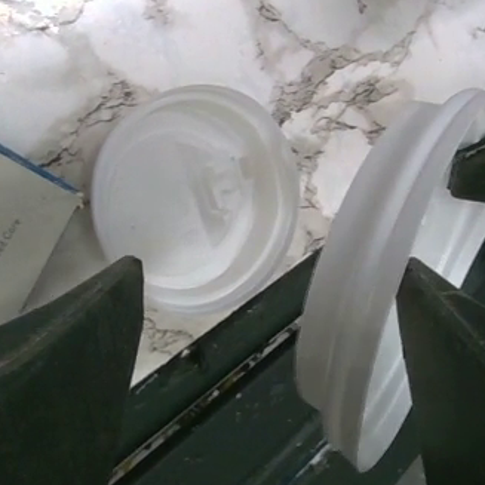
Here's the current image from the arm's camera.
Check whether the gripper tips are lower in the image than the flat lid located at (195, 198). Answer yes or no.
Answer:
Yes.
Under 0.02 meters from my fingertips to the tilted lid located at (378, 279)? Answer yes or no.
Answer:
no
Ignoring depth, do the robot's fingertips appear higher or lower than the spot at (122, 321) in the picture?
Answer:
Higher.
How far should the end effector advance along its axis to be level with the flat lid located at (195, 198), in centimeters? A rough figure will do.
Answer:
Approximately 8 centimeters.
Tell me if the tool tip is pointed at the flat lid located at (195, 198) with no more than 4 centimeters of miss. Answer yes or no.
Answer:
no
